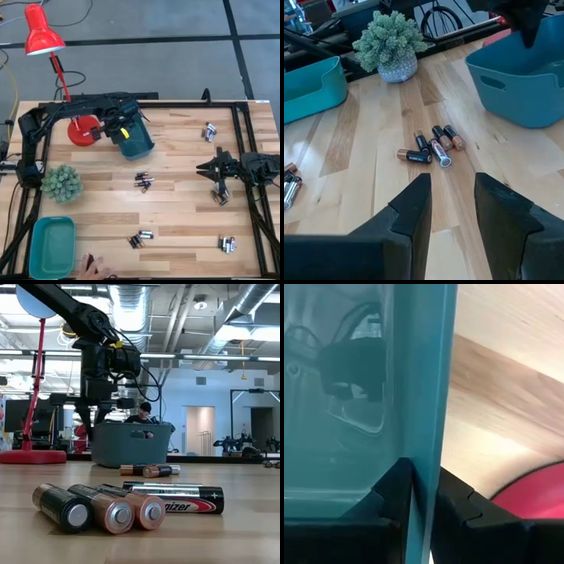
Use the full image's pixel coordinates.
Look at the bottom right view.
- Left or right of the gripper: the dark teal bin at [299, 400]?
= left
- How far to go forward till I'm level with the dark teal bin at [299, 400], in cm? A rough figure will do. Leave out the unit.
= 5
